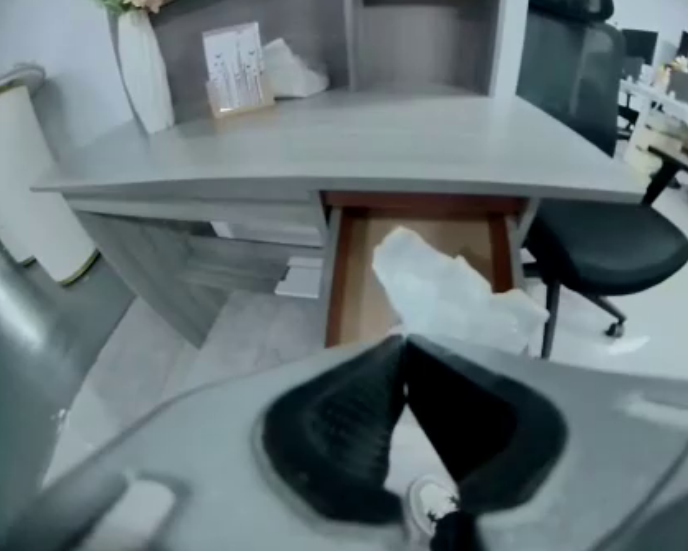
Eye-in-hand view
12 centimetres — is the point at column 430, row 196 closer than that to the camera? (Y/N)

N.

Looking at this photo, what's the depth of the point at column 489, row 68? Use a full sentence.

The distance from the camera to the point at column 489, row 68 is 27 centimetres.

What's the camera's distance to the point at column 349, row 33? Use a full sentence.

The camera is separated from the point at column 349, row 33 by 28 centimetres.

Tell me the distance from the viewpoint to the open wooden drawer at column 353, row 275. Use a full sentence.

The estimated depth of the open wooden drawer at column 353, row 275 from the camera is 30 centimetres.

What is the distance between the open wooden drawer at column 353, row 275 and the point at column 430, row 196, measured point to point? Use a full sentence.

The straight-line distance between the open wooden drawer at column 353, row 275 and the point at column 430, row 196 is 13 centimetres.

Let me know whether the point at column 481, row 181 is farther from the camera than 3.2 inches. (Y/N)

Y.

